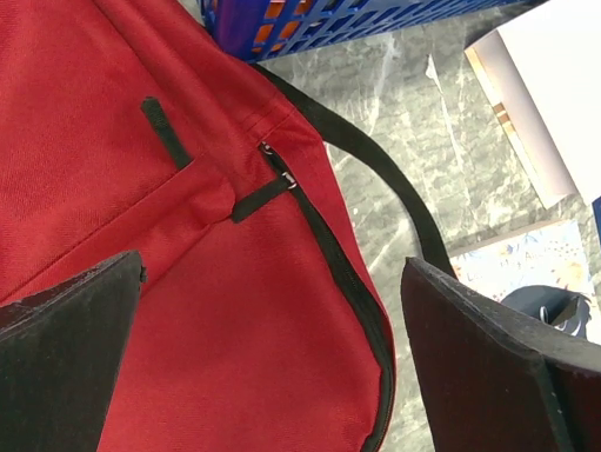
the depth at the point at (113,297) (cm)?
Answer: 12.5
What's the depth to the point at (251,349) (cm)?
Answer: 28.4
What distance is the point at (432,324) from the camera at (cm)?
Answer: 11.8
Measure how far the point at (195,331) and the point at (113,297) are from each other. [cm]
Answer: 16.1
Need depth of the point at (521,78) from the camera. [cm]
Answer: 35.6
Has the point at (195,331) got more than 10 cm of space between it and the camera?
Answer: yes
